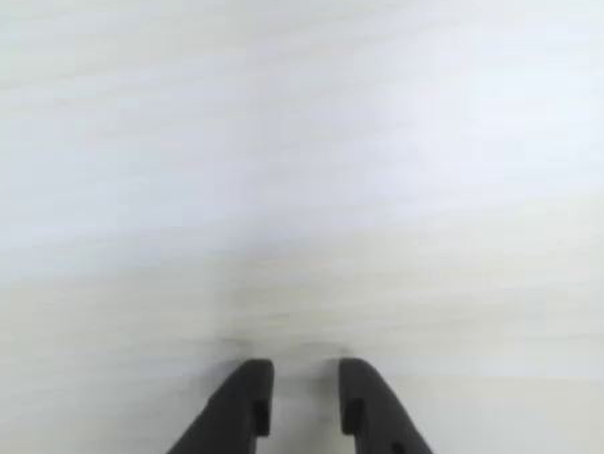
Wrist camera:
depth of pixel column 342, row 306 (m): 0.13
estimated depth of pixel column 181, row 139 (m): 0.13
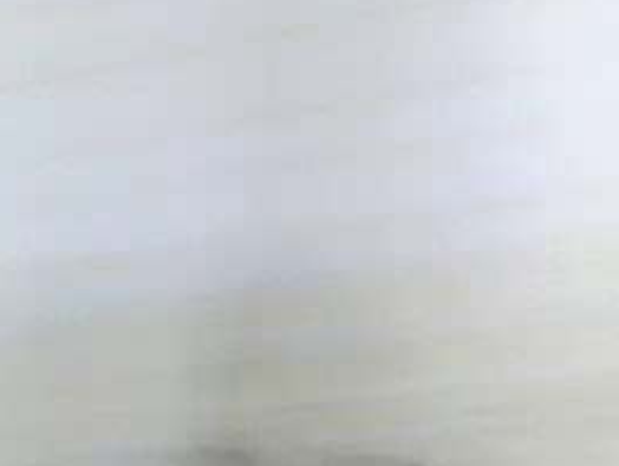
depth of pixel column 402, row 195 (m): 0.13
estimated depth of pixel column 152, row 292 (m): 0.13
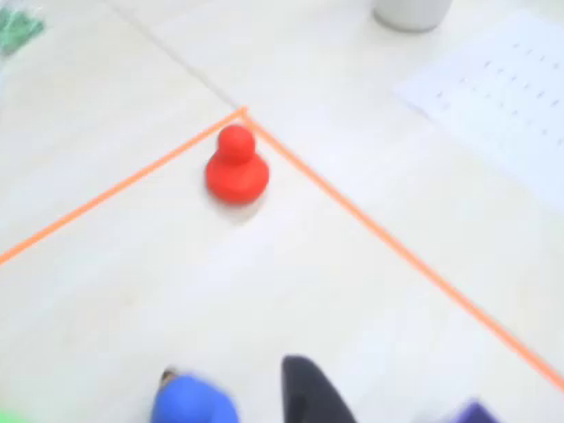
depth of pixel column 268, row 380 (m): 0.27
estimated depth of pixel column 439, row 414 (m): 0.27
